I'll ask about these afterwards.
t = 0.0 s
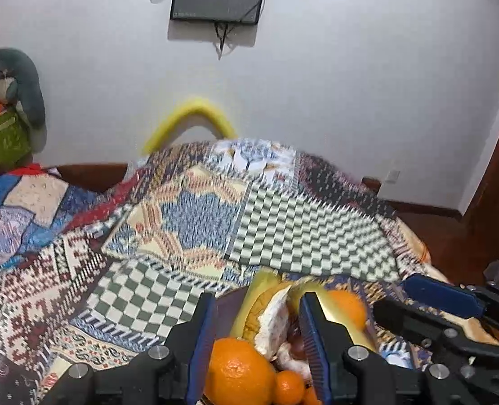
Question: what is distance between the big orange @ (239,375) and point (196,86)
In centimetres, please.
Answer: 130.9cm.

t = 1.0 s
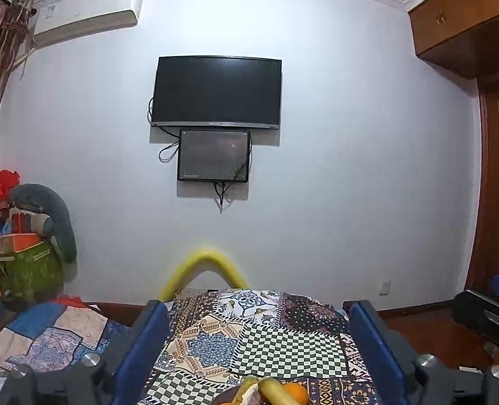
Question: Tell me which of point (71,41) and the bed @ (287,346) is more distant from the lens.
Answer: Point (71,41).

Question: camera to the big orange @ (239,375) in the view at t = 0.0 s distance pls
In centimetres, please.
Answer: 16.1cm.

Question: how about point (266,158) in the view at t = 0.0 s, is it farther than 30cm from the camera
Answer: Yes.

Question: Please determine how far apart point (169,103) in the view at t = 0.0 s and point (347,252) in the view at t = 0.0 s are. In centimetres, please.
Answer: 117.7cm.

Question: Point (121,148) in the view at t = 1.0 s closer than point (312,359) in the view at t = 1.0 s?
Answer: No.

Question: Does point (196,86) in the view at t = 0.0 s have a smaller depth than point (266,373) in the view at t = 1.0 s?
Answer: No.

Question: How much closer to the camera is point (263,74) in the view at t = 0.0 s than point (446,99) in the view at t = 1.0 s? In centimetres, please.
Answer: 41.5cm.

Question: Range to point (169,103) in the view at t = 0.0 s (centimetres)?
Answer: 127.4cm.

